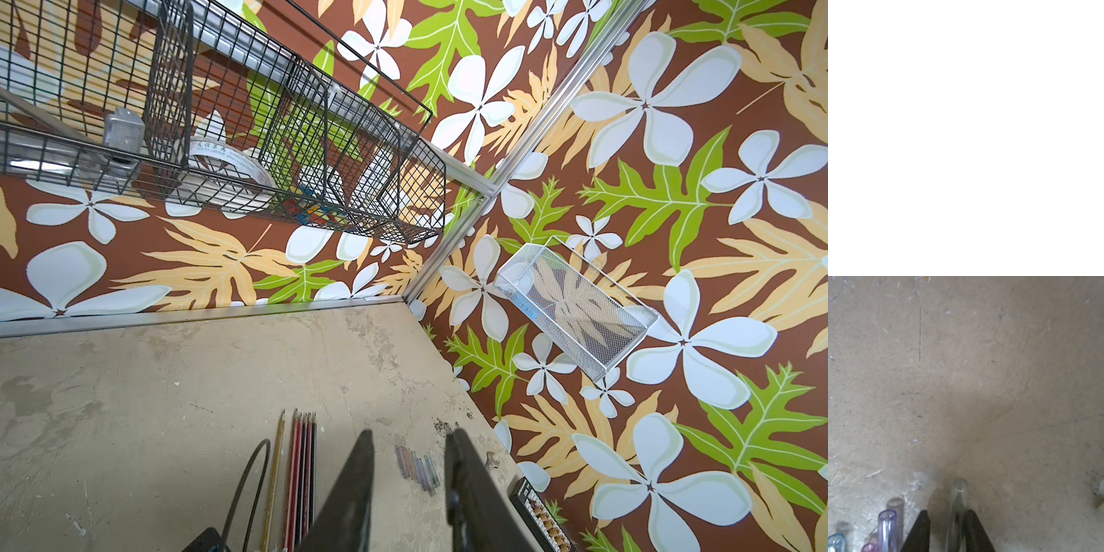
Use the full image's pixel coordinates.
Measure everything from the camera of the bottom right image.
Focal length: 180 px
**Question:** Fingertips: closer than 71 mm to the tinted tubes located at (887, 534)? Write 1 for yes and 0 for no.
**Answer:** 1

